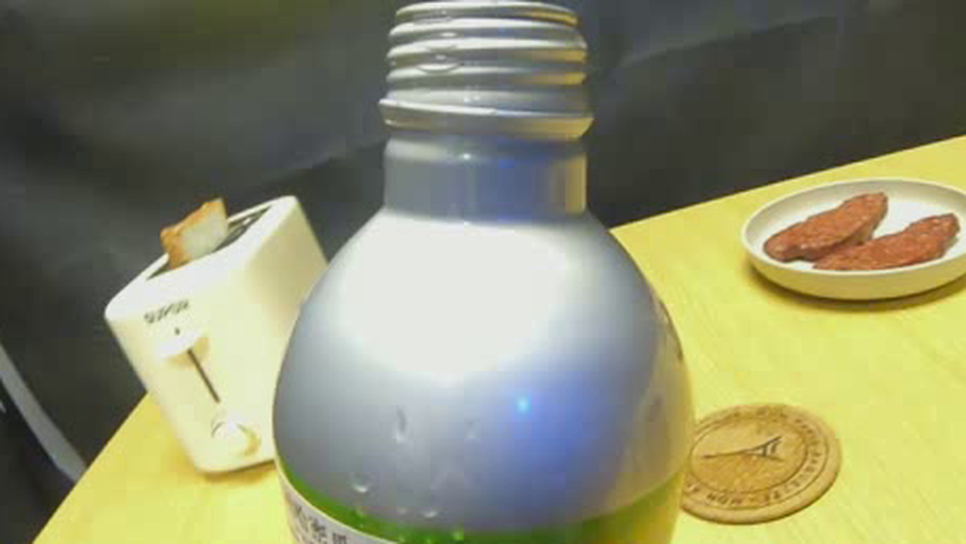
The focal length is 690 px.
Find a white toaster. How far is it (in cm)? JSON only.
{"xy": [214, 332], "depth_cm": 39.7}
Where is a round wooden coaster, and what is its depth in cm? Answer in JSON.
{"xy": [762, 460], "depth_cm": 31.8}
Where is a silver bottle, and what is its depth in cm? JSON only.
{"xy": [481, 405], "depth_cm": 7.7}
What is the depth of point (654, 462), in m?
0.086
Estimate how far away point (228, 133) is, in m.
0.668
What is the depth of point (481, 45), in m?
0.076
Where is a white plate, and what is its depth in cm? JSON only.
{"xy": [865, 270], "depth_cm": 40.6}
